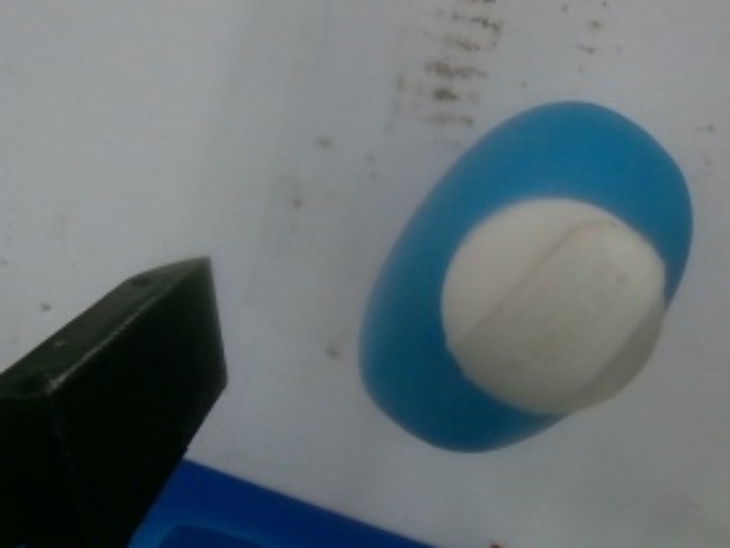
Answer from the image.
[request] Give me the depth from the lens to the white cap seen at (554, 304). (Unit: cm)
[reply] 7.6 cm.
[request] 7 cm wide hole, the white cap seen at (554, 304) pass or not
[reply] Yes.
